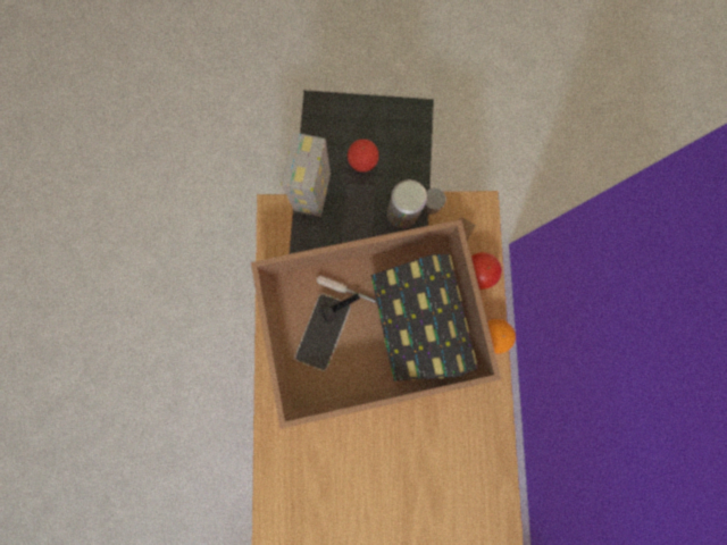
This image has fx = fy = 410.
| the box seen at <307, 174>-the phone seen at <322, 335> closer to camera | box |
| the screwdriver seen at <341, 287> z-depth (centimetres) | 84.2 |
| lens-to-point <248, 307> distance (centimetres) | 148.9 |
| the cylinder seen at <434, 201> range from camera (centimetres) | 85.2 |
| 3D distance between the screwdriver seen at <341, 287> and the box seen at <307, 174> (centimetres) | 24.5 |
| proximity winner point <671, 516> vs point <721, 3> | point <671, 516> |
